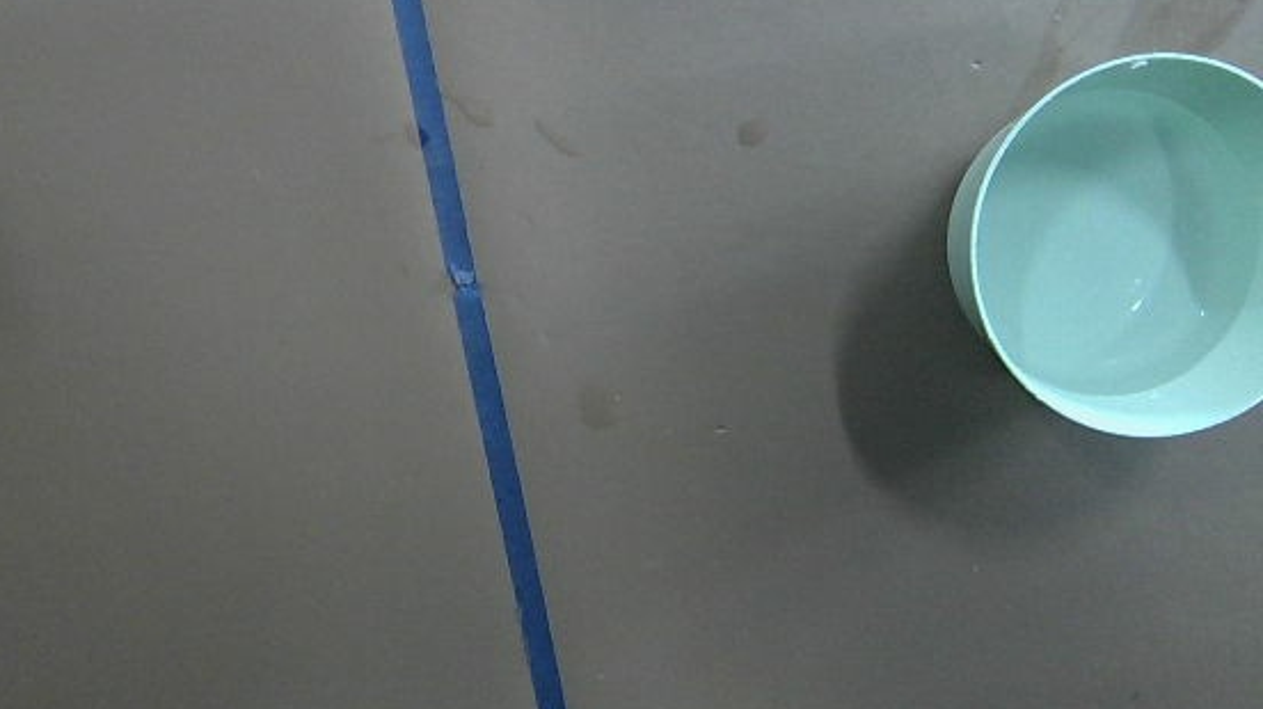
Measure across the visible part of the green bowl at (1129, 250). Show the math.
True size ≈ 11.7 cm
Opposite edges: (1105, 62), (1105, 431)
Size in pixels = 431 - 62 = 369 px
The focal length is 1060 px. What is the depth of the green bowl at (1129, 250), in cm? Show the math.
Distance from the camera = focal length * true size / size in pixels = 1060 * 11.7 / 369 = 33.6 cm
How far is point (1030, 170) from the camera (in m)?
0.362
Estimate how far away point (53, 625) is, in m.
0.359
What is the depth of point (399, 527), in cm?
36.3
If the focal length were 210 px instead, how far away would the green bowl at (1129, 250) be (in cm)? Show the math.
Distance from the camera = focal length * true size / size in pixels = 210 * 11.7 / 369 = 6.7 cm
